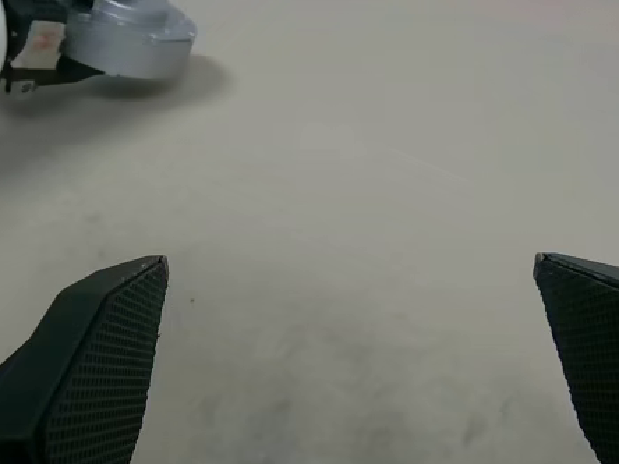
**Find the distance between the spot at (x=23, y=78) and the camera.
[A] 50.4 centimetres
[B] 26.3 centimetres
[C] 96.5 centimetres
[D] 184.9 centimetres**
[B]

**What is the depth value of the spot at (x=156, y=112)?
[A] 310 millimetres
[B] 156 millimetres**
[A]

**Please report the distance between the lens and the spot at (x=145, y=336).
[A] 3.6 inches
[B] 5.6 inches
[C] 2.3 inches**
[A]

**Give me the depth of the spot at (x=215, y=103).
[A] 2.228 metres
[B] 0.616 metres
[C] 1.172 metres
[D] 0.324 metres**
[D]

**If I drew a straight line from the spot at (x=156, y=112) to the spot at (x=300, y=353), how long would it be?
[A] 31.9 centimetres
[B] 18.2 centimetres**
[B]

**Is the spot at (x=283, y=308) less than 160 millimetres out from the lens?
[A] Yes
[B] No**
[B]

